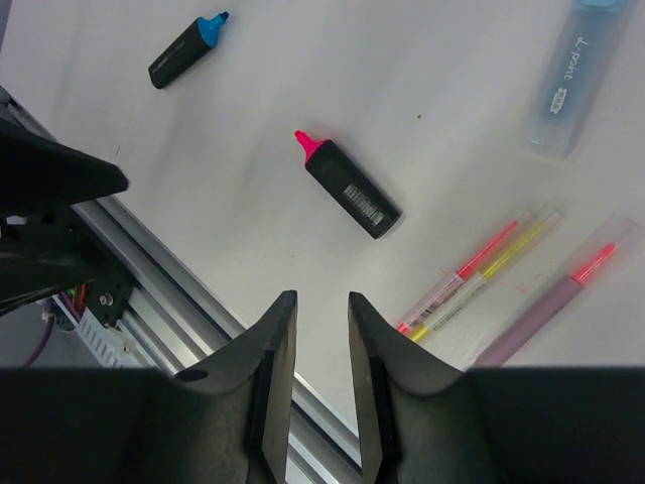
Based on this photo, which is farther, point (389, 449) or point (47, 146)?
point (47, 146)

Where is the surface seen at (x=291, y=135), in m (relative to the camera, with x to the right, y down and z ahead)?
(-0.026, -0.084, 0.300)

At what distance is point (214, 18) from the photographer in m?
0.32

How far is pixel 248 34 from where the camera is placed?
1.033 ft

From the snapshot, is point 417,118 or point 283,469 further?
point 417,118

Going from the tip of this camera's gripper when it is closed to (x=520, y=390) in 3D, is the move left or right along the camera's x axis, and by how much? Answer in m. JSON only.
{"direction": "right", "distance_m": 0.018}

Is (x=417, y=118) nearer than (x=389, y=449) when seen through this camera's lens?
No

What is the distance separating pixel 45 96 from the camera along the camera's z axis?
46.5cm

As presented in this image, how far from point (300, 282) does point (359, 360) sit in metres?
0.20

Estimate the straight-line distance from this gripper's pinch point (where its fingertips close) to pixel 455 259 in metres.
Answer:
0.13

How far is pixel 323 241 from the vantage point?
29.2 centimetres

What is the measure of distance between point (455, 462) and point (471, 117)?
9.22 inches

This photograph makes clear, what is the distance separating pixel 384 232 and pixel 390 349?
7.18 inches

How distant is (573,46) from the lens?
7.96 inches

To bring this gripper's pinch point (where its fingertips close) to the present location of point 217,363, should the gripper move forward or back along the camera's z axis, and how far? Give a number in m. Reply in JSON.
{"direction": "back", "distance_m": 0.070}

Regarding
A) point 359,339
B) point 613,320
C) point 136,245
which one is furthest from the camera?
point 136,245

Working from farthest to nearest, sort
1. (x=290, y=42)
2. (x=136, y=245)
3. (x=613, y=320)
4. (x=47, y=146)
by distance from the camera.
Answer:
(x=136, y=245) → (x=290, y=42) → (x=613, y=320) → (x=47, y=146)

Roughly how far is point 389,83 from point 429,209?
0.290ft

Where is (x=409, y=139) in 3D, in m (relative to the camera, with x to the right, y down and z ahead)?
(0.054, -0.070, 0.257)

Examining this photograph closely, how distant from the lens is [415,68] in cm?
25.2

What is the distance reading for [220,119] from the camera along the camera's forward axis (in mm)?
334

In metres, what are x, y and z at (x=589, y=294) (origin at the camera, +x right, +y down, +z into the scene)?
(0.144, 0.027, 0.213)

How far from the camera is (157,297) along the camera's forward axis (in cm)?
38.4

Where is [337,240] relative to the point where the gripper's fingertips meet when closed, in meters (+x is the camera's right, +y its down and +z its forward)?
(0.009, -0.024, 0.137)

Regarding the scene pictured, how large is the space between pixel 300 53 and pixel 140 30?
7.58 inches

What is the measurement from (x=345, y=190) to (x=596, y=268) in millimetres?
153

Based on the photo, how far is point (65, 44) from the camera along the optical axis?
17.31 inches
